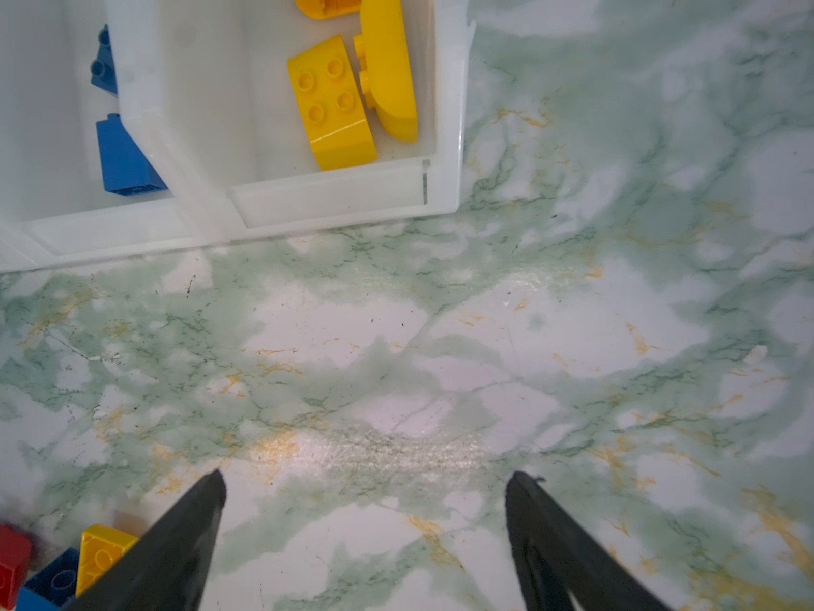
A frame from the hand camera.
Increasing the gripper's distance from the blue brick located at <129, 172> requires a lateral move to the right.
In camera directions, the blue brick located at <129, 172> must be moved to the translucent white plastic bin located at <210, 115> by 6.7cm right, 1.0cm up and 4.4cm back.
